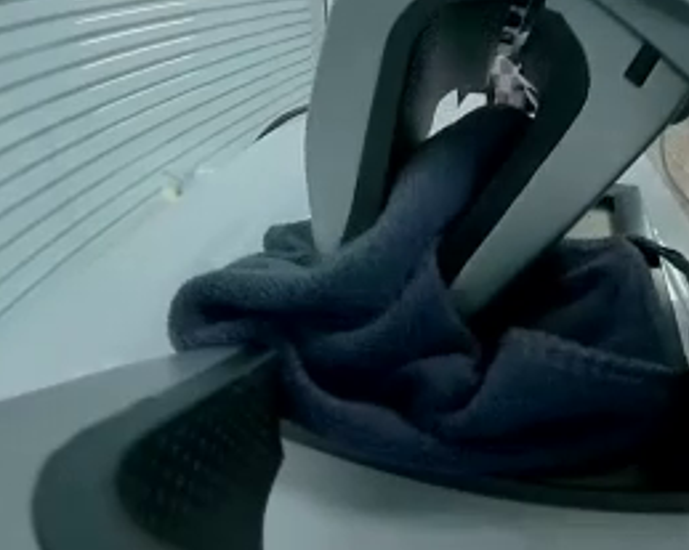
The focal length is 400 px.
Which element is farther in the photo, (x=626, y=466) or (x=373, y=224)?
(x=373, y=224)

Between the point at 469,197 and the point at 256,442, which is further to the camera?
the point at 469,197

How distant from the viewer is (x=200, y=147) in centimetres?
48.6

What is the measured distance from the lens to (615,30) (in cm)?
8.1

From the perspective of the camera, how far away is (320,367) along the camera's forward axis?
9.9 centimetres

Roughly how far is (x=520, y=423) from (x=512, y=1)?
114mm

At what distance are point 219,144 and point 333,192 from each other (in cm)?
44.7

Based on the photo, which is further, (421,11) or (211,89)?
(211,89)

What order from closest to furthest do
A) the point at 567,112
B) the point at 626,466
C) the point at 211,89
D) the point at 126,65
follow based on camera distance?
the point at 626,466 → the point at 567,112 → the point at 126,65 → the point at 211,89

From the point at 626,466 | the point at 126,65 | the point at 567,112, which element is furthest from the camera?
the point at 126,65

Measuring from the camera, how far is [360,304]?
0.346ft

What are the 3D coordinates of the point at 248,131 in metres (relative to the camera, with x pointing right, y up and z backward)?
(-0.141, 0.190, -0.555)

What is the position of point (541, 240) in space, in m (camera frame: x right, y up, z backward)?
(0.055, 0.008, -0.107)

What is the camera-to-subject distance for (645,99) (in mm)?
85

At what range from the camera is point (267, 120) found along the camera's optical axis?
1.920 feet

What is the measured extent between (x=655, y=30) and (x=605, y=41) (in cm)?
1.7

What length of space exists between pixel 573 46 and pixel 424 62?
0.156ft

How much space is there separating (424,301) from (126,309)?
5.34 inches

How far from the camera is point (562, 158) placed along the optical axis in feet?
0.32

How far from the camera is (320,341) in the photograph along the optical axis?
0.10 metres

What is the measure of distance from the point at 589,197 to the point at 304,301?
3.23 inches

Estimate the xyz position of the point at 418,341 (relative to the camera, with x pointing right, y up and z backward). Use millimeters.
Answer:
(16, -15, -93)

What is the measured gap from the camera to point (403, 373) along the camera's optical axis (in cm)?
9.4
